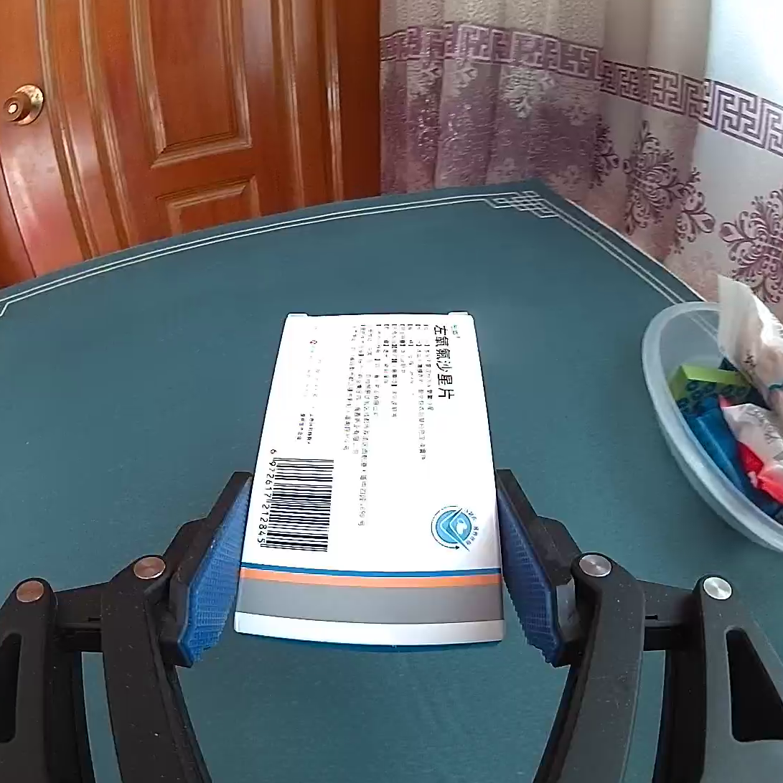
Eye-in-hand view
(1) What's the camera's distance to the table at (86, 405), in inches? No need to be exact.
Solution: ~10 inches.
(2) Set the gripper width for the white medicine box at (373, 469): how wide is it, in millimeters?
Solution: ~62 millimeters.
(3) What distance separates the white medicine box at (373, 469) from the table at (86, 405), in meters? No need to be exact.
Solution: ~0.24 meters.
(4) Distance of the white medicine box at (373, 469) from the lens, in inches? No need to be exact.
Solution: ~4 inches.
